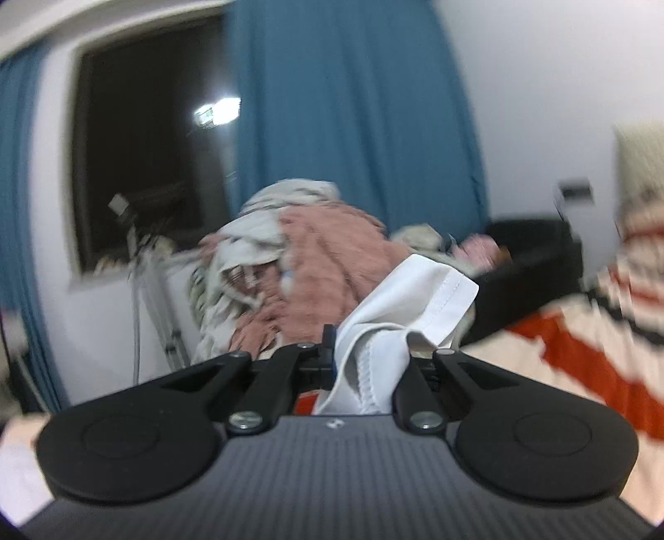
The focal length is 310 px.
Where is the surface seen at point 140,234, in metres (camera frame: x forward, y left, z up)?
(1.061, 0.798, 0.097)

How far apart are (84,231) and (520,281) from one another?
2.089 metres

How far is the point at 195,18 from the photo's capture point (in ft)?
4.318

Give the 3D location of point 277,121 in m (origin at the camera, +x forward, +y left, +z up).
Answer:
(1.380, 0.295, 0.667)

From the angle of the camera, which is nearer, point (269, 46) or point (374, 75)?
point (269, 46)

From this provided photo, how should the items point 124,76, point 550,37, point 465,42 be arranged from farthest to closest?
point 465,42 > point 124,76 > point 550,37

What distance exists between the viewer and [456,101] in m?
1.651

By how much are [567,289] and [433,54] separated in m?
1.578

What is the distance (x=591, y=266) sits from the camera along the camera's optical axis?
108.3 centimetres

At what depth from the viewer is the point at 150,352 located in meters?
1.183

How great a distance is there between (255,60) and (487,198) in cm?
157.2

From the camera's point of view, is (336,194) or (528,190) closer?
(336,194)

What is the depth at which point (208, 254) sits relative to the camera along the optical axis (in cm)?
109.1

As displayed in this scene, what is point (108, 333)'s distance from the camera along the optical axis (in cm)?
124.5

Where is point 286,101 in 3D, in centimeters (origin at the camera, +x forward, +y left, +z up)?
(139.1, 25.5, 78.5)

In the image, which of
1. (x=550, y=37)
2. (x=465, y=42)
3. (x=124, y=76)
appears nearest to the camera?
(x=550, y=37)

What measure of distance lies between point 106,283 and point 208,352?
2.691 feet

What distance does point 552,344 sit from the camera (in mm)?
375

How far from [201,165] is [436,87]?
1.448 m

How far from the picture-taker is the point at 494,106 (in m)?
1.468

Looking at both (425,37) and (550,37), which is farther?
(425,37)

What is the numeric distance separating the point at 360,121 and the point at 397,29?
0.749m

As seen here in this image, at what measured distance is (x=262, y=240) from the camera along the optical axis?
0.978 meters
